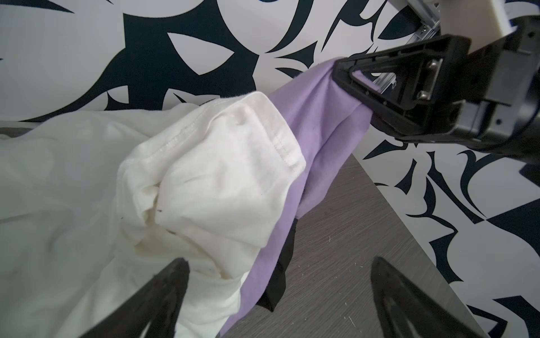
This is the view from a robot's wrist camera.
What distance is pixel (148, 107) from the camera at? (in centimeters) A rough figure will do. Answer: It's roughly 40 cm from the lens.
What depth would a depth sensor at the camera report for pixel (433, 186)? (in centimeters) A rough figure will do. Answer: Depth: 59 cm.
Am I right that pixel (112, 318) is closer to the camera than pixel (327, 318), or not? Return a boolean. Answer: true
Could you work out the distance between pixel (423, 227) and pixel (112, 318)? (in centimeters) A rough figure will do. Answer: I'd say 80 cm.
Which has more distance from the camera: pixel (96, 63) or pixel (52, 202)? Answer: Farther: pixel (96, 63)
